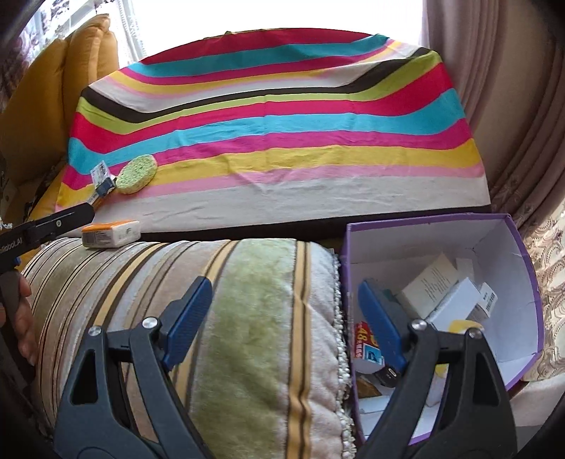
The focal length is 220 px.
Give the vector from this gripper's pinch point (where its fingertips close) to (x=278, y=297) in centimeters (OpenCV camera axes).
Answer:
(-0.6, 1.5, 0.9)

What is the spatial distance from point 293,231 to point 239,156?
0.142 meters

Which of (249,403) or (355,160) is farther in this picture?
(355,160)

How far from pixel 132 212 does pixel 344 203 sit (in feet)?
0.928

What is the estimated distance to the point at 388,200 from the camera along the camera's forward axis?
0.241 m

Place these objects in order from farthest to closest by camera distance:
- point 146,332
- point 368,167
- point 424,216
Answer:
point 368,167, point 424,216, point 146,332

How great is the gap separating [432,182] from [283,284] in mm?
257

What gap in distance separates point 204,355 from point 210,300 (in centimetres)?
3.3

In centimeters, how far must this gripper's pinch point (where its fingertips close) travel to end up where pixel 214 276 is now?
5.5

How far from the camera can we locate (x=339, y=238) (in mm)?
232

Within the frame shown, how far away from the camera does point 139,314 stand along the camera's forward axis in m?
0.114

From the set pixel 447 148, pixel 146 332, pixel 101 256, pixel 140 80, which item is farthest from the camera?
pixel 140 80

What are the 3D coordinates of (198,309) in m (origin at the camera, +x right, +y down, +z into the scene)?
(-0.042, 0.043, 0.092)

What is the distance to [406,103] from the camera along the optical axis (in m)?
0.355

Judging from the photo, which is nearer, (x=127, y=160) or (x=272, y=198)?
(x=272, y=198)

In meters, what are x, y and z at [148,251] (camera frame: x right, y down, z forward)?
(-0.138, 0.032, 0.186)

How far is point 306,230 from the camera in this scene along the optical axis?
231 millimetres

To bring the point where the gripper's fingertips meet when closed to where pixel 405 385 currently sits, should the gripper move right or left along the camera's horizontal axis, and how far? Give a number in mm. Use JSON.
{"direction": "right", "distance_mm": 33}

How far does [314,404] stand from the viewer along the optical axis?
90 millimetres

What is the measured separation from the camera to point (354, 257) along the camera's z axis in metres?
0.286

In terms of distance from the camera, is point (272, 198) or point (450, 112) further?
point (450, 112)

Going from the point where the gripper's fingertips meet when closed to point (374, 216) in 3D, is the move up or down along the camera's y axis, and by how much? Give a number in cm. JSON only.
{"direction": "up", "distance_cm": 4.0}

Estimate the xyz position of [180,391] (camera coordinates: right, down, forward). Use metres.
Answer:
(-0.057, 0.093, 0.079)

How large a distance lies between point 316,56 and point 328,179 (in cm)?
48.5

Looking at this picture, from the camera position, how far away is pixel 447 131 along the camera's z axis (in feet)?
0.982

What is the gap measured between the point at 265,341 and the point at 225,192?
192mm

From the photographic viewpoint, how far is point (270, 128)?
13.19 inches
